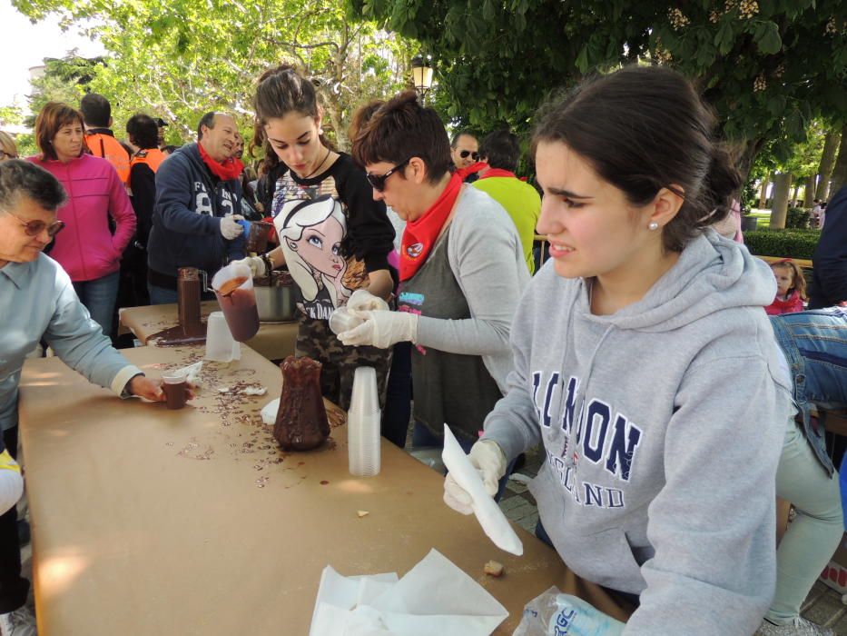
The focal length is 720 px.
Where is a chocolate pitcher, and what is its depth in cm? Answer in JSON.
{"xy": [300, 406], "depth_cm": 146.3}
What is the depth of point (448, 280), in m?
1.627
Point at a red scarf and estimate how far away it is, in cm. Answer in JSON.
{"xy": [427, 230], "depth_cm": 161.0}
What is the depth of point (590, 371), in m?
1.057
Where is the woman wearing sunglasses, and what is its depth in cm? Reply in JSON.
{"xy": [442, 272], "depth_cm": 162.4}
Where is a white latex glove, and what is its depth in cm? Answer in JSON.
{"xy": [382, 329], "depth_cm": 155.3}
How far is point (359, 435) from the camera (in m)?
1.379
